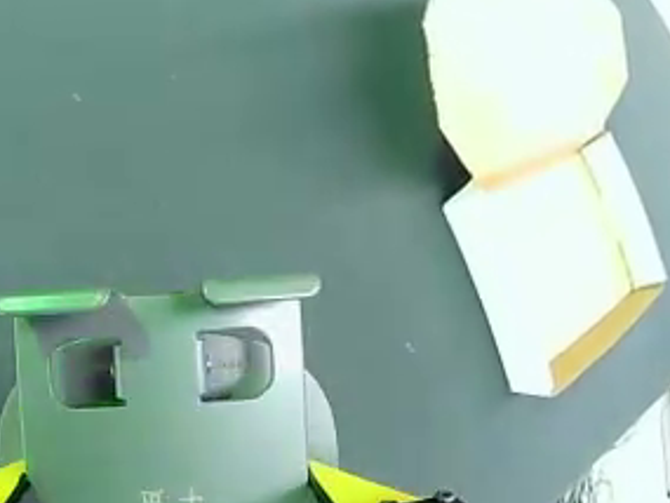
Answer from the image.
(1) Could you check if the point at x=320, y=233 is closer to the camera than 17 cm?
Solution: No
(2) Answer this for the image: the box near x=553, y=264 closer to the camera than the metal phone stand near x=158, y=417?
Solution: No
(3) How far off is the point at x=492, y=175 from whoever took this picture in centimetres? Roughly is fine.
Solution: 32 cm, roughly.
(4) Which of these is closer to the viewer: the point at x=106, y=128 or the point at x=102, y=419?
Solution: The point at x=102, y=419 is closer.
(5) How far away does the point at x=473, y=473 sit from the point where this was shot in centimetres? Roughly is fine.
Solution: Maybe 31 cm.
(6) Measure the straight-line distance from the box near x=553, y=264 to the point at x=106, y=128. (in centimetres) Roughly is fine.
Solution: My estimate is 34 cm.
